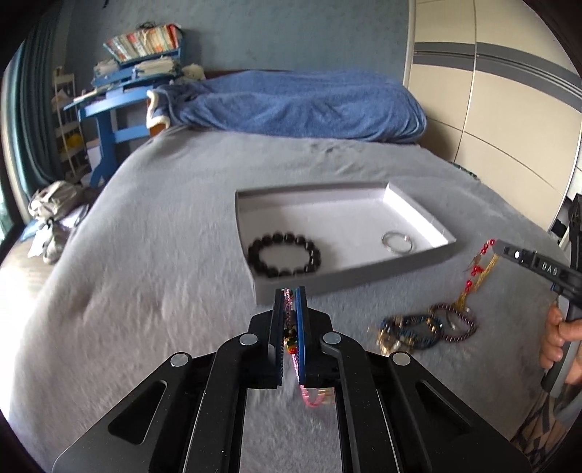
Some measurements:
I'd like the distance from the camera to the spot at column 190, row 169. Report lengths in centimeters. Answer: around 49.1 cm
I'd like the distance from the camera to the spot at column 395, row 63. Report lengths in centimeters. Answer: around 142.0 cm
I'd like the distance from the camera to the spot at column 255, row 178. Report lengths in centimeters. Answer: around 46.5 cm
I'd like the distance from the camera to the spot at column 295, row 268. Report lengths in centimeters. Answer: around 24.2 cm
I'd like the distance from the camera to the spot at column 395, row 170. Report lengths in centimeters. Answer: around 60.7 cm
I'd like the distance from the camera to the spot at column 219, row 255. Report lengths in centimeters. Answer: around 26.9 cm
